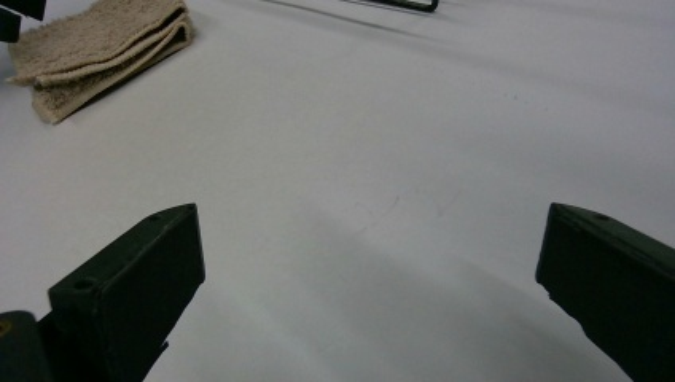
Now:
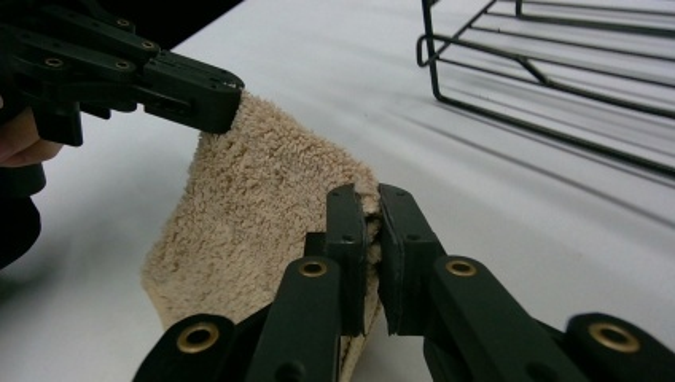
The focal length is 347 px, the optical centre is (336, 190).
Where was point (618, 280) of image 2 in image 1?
[305, 45]
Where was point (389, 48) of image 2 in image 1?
out of view
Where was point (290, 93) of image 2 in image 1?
out of view
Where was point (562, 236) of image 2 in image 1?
[287, 32]
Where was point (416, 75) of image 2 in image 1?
out of view
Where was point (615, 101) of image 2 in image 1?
out of view
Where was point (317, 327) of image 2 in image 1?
on the gripper
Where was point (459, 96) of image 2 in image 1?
out of view
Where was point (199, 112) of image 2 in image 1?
moved
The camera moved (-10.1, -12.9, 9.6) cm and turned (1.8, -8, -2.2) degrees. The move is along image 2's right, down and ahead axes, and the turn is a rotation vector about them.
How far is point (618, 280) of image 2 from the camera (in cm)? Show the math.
Match in image 1: (305, 45)
Lens distortion: small
Without the rotation = (305, 45) rotated by (-1.8, 8, 2.2) degrees = (359, 58)
Disparity in x = 359 - 618 = -259 px
Pixels from centre = 359 - 336 = 23 px
Depth = (focal length * move right - pixels from centre * move ahead) / disparity = (347 * (-10.1) - 23 * 9.6) / (-259) = (-3504.7 - 220.8) / (-259) = -3725.5 / (-259) = 14.4 cm
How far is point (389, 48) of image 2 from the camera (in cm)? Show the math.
Match in image 1: out of view, so can't triangulate
Depth by eye ~ 29.6 cm
